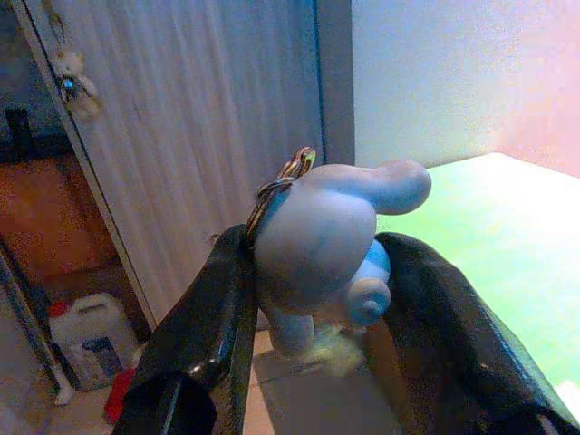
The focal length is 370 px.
[request] A horizontal line sweeps down the photo from the top edge. Which of the pale blue figure-shaped keychain or the white plush charm does it touch first?
A: the white plush charm
B: the pale blue figure-shaped keychain
[reply] A
[request] Asked to hand over the right-hand one of the two as seen in the picture, which would you give, the pale blue figure-shaped keychain or the white plush charm?
A: the pale blue figure-shaped keychain
B: the white plush charm
[reply] A
[request] Tapping the white plush charm on its left edge sends it which way, away from the centre or toward the centre of the image?
A: away from the centre
B: toward the centre
[reply] B
[request] If the image is revealed gradually from the bottom up, which of the pale blue figure-shaped keychain or the white plush charm appears last?
A: the white plush charm
B: the pale blue figure-shaped keychain
[reply] A
